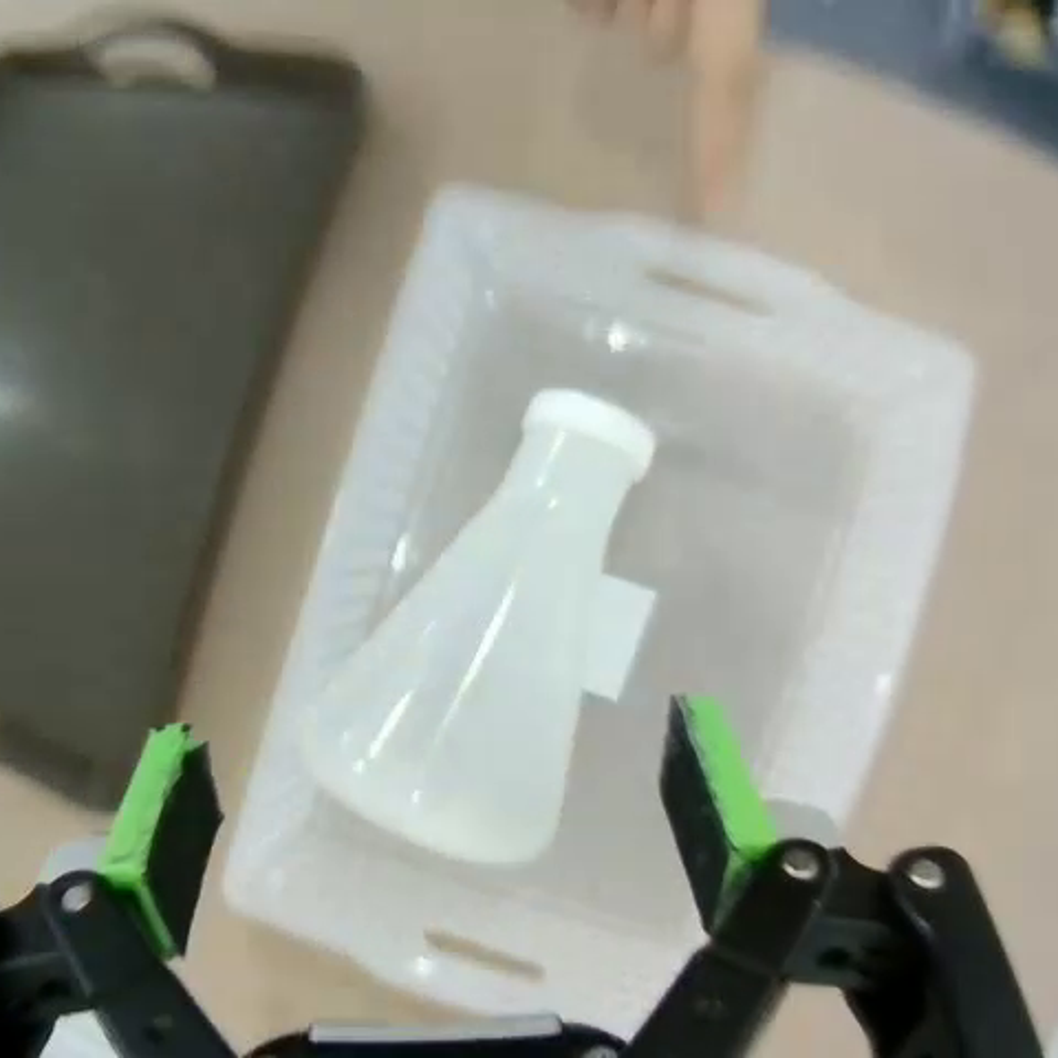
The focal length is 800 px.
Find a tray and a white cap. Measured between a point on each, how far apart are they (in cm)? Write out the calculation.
Tray: at (58, 362), depth ≈ 38.8 cm
White cap: at (558, 408), depth ≈ 29.8 cm
Difference across the image ≈ 25.0 cm
Depth difference = 38.8 − 29.8 = 9.0 cm
Straight-line distance = √(difference across the image² + depth difference²) = √(25.0² + 9.0²) = 26.6 cm
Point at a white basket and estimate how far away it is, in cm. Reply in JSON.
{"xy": [783, 523], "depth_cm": 32.9}
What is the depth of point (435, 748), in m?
0.274
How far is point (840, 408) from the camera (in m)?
0.323
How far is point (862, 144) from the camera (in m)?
0.322
